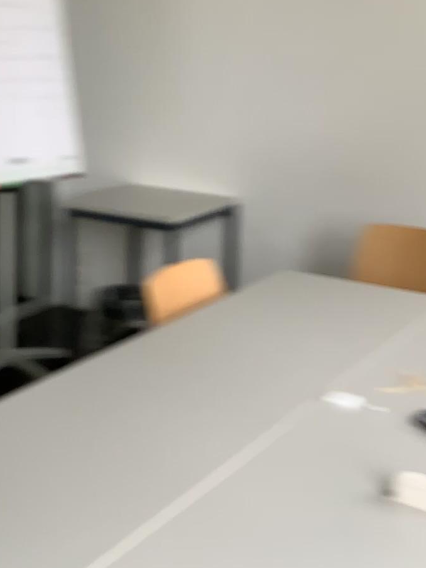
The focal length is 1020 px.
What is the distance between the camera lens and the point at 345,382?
256cm

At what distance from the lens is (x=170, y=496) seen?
1937 mm

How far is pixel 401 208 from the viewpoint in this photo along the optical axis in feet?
14.8

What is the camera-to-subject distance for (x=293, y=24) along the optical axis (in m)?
4.59

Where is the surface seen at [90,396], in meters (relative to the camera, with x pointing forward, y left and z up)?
(2.37, 0.28, -0.26)

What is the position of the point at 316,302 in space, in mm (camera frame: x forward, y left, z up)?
(3252, -323, -55)

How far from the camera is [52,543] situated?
5.74 ft

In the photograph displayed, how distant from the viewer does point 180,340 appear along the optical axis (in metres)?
2.78

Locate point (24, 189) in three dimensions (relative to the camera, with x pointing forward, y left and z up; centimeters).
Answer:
(418, 79, 39)

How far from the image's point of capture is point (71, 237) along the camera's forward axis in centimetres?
455

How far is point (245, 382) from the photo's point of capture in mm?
2513

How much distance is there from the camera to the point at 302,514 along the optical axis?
1.91 meters
